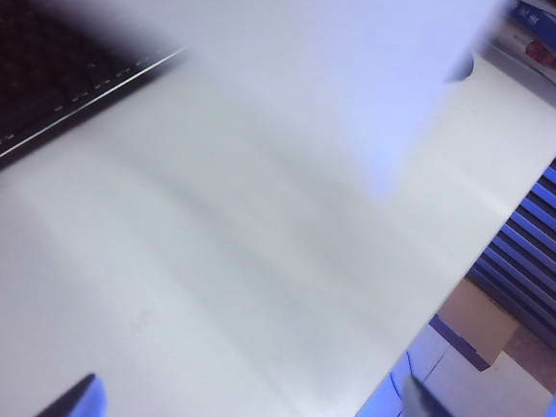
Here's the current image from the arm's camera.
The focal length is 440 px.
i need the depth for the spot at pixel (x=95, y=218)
34.6cm
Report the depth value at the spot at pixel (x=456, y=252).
38.9cm
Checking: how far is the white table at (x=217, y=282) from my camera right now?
33.3cm
